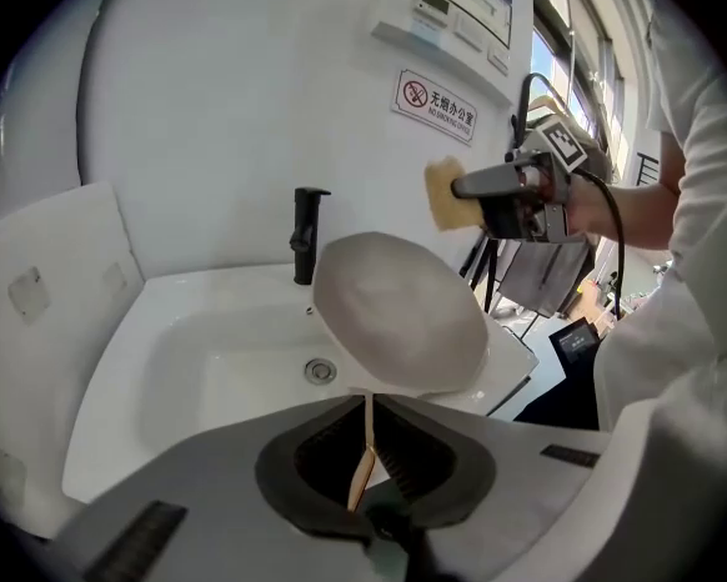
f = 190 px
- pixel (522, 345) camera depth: 30.0 centimeters
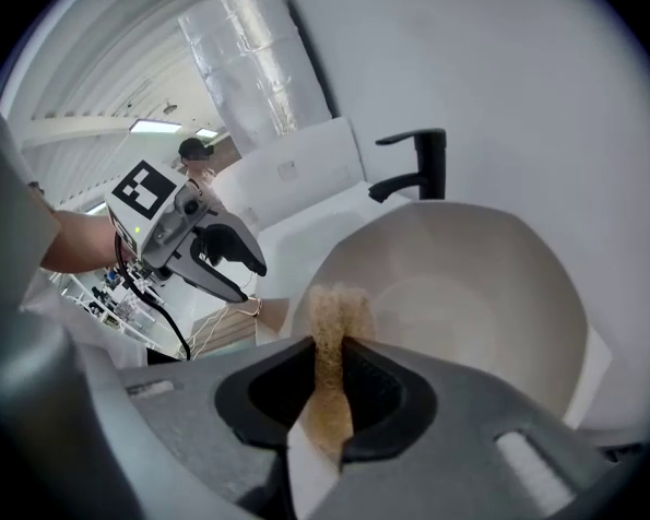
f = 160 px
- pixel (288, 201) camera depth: 56.3 centimeters
